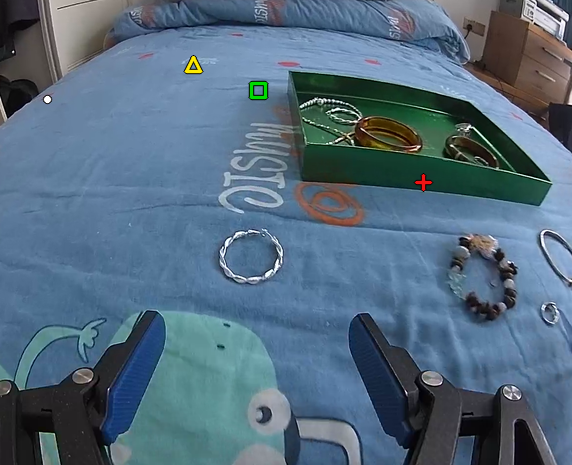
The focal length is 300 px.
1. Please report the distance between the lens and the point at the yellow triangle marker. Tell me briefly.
About 51.1 cm from the camera.
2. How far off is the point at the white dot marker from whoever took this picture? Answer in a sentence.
The point at the white dot marker sits about 45.6 cm away.
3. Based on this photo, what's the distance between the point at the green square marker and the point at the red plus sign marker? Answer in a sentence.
I'd say 27.2 cm.
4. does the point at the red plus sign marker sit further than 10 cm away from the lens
Yep
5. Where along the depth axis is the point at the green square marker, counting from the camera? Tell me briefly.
About 39.9 cm.
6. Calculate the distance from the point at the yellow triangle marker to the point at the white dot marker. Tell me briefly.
Best guess: 33.6 cm.
